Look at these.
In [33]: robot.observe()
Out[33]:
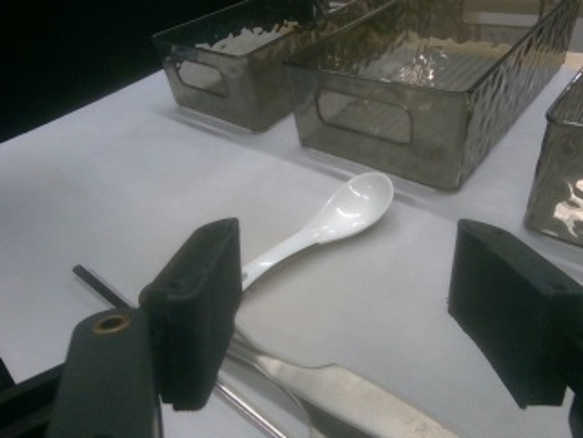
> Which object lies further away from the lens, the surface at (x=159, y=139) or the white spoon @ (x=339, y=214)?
The surface at (x=159, y=139).
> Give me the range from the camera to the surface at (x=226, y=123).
Roughly 41.8 cm.
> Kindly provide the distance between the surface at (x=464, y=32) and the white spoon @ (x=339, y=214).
Roughly 31.3 cm.
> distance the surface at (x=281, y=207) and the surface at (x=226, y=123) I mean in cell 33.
Roughly 16.0 cm.
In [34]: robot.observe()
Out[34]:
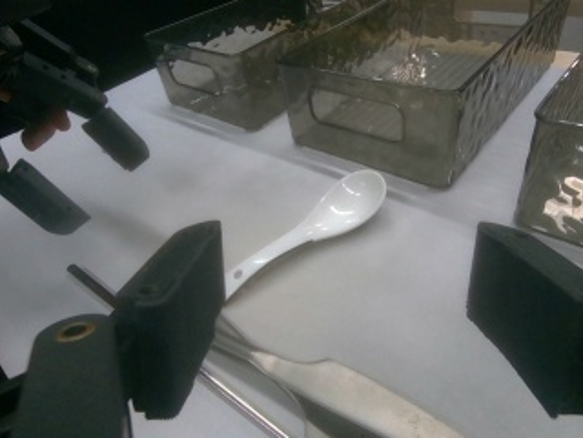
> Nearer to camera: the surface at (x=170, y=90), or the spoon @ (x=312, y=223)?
The spoon @ (x=312, y=223).
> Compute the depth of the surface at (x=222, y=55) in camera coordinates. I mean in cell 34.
Roughly 35.2 cm.
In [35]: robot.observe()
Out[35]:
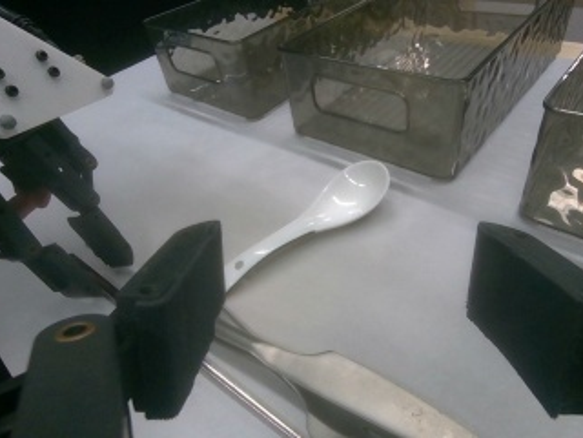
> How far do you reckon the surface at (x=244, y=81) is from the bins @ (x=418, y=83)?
Roughly 17.5 cm.
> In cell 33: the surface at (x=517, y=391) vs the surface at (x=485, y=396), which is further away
The surface at (x=485, y=396).
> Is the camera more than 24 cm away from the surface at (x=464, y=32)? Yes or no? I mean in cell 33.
Yes.
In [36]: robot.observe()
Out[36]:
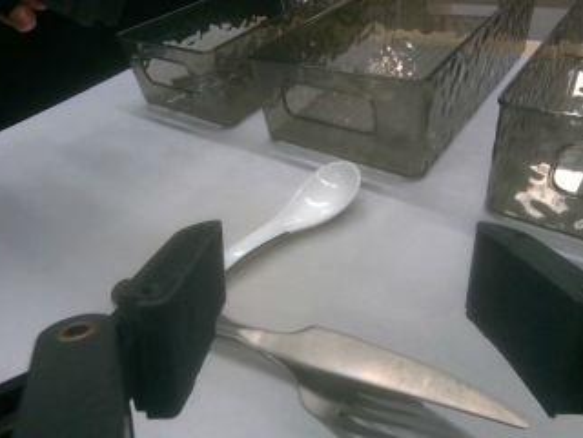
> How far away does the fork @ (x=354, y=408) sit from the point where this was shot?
Roughly 17.7 cm.
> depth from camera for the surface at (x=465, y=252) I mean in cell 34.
Roughly 23.7 cm.
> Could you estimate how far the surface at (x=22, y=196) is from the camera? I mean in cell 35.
Roughly 23.6 cm.
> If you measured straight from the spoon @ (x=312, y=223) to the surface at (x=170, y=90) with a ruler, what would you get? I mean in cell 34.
Roughly 27.6 cm.
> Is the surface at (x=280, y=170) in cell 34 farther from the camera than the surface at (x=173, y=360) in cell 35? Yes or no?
Yes.
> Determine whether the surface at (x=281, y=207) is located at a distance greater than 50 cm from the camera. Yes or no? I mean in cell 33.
No.
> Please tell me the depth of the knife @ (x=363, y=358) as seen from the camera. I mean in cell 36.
Roughly 19.1 cm.
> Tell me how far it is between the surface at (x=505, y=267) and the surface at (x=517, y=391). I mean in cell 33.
Roughly 2.4 cm.
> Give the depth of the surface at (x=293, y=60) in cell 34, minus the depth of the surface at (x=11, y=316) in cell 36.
6.8 cm.
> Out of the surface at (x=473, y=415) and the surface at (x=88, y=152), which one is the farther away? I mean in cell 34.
The surface at (x=88, y=152).
